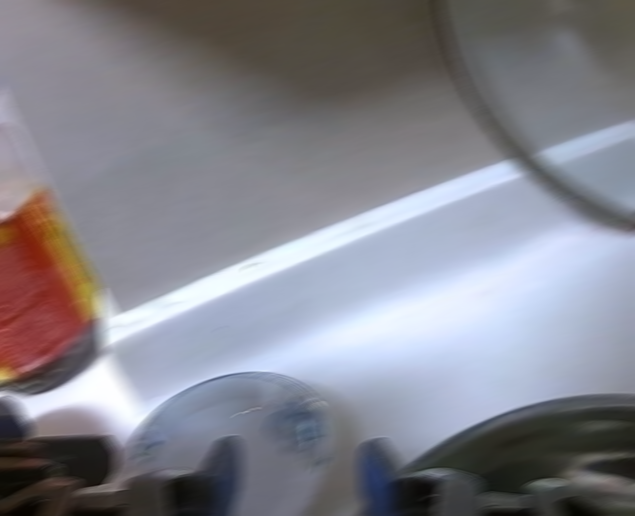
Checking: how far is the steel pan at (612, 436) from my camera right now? 167 millimeters
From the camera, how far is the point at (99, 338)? 337 millimeters
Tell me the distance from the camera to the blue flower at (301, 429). 233 millimeters
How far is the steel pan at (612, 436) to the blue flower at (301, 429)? 139 millimeters
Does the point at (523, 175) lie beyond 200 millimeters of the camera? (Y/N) Y
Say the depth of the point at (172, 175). 240 millimeters
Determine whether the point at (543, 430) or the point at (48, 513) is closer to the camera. the point at (48, 513)
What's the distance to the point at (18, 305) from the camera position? 281 millimeters
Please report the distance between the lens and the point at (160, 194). 242 millimeters
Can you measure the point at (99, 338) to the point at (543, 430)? 287 millimeters
